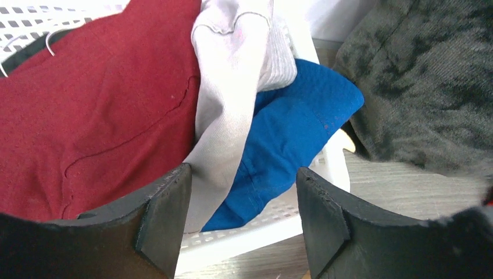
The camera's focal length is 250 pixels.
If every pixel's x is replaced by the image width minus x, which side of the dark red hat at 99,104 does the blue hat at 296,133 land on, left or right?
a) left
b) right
a
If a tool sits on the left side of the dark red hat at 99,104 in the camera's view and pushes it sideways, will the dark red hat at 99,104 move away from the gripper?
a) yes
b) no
b
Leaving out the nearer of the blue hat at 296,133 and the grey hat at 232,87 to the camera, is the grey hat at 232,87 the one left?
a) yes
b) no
b
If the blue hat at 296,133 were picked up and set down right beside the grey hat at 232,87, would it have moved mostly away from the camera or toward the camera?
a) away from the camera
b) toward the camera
b
